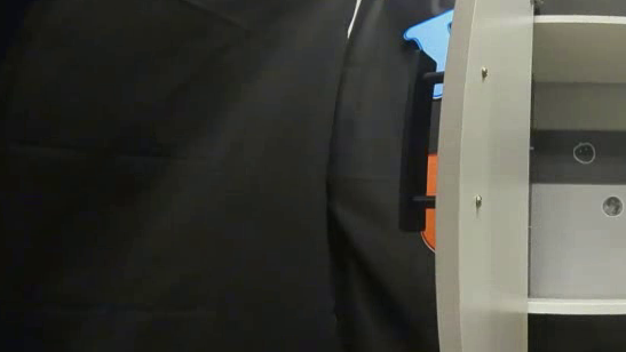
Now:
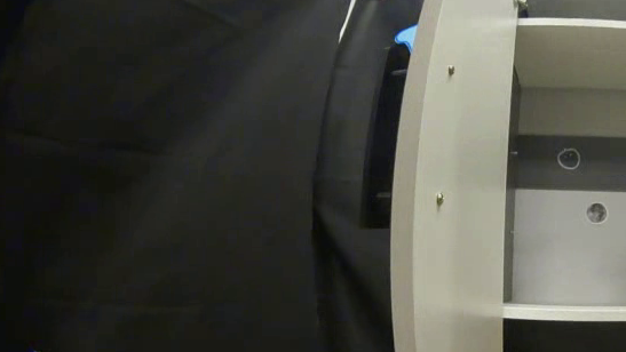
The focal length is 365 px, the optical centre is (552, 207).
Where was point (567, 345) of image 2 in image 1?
[585, 338]
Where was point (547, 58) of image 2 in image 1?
[561, 54]
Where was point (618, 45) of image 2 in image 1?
out of view
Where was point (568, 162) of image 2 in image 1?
[583, 157]
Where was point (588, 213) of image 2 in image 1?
[604, 206]
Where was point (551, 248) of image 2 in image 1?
[568, 242]
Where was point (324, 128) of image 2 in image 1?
[335, 127]
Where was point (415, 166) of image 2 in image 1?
[459, 169]
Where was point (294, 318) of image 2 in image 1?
[311, 317]
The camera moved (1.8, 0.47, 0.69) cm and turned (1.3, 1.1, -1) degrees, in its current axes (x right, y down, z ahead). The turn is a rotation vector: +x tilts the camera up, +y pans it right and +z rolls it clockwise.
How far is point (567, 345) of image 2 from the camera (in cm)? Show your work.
Match in image 1: (585, 338)
Lens distortion: too large to triangulate
Estimated depth ≈ 64.9 cm
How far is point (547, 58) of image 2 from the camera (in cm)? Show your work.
Match in image 1: (561, 54)
Lens distortion: too large to triangulate
Estimated depth ≈ 56.5 cm
